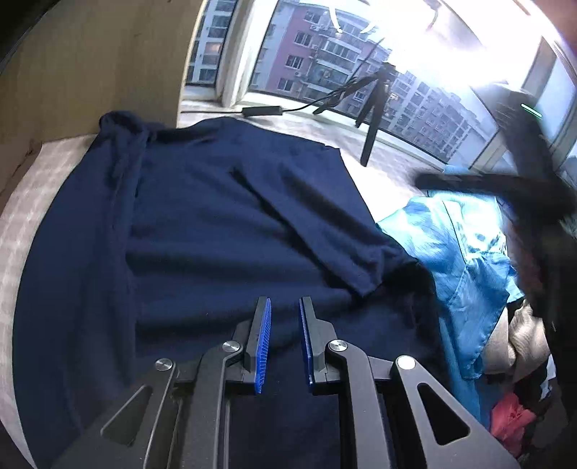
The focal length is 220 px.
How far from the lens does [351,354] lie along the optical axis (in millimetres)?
68

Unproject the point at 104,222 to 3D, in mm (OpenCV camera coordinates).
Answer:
(-138, -17, 127)

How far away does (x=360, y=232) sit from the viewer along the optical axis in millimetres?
194

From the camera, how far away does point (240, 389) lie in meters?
0.061

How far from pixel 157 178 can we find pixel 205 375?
0.572ft

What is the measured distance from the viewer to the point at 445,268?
19.0cm

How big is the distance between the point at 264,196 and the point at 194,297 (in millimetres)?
107

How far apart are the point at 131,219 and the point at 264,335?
131 mm

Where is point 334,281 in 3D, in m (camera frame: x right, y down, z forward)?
(0.037, 0.028, 0.165)

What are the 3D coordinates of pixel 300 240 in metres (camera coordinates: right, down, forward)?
(0.012, -0.004, 0.177)

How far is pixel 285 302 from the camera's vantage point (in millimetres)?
143

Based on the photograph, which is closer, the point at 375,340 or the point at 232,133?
the point at 375,340

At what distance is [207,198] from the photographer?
0.557ft

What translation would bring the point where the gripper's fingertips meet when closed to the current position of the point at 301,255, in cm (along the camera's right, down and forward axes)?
(1.3, -2.6, 3.9)

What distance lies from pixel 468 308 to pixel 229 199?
257 mm

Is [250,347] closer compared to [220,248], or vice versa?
[250,347]

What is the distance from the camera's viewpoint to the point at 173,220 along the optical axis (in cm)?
14.9

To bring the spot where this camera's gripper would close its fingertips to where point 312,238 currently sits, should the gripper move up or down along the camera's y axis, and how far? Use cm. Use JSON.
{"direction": "up", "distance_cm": 4.0}

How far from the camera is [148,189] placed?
157 mm

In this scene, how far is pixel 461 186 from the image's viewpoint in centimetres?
14.9

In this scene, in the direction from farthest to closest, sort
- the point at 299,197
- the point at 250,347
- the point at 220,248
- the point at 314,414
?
1. the point at 299,197
2. the point at 220,248
3. the point at 314,414
4. the point at 250,347

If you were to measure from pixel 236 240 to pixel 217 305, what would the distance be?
0.170 feet

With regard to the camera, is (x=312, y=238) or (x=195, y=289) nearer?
(x=195, y=289)

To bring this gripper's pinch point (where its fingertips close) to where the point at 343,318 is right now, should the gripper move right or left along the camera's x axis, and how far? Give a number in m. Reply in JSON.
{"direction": "right", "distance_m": 0.044}

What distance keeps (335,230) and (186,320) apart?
0.459 ft

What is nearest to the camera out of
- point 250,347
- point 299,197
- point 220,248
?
point 250,347

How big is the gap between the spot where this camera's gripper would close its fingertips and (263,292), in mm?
20
